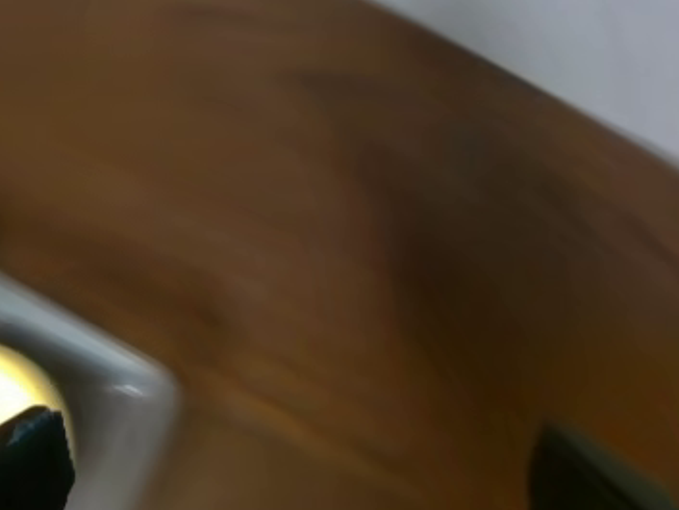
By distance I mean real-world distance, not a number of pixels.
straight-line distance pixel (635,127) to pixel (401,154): 7.9 inches
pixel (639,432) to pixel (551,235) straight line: 6.2 inches
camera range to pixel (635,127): 20.7 inches
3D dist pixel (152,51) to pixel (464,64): 9.9 inches
